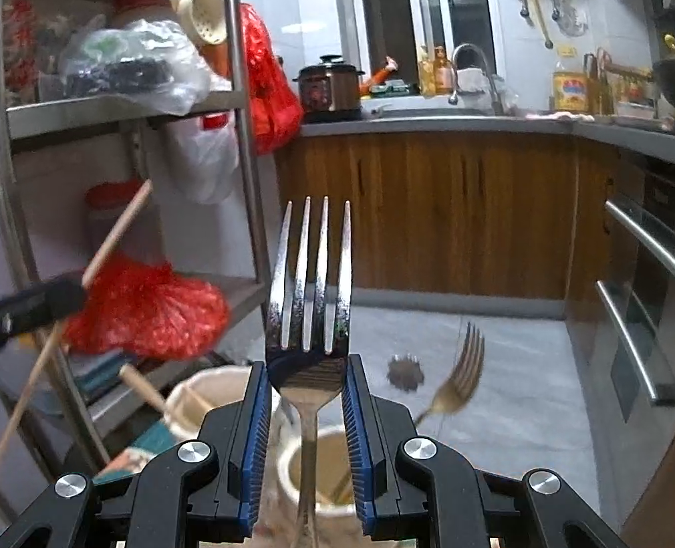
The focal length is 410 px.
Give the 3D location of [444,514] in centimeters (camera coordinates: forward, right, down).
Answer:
(6.1, 1.9, 4.1)

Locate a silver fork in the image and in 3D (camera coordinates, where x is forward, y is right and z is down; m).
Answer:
(309, 374), at (0.117, -0.008, 0.029)

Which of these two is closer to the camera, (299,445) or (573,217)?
(299,445)

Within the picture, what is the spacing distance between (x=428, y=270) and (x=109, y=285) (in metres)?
1.23

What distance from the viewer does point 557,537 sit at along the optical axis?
5.2 centimetres

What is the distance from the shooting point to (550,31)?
1.49m

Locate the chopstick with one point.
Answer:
(115, 235)

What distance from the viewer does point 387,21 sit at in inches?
73.52

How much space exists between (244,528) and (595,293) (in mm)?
1257

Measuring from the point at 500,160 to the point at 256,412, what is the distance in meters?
1.47

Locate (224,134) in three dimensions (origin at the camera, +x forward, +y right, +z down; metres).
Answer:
(0.944, -0.275, -0.343)

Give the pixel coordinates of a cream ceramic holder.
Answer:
(329, 499)

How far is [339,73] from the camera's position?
1.56 metres

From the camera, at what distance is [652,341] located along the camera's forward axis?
0.60 m

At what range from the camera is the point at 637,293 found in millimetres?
712

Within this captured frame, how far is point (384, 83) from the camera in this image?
1969 mm

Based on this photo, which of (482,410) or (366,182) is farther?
(366,182)

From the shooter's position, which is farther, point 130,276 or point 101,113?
point 130,276

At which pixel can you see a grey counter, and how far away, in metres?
[442, 125], 1.375 metres

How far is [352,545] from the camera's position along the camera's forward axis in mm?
218

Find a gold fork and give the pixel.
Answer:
[462,372]

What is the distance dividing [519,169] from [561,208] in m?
0.21
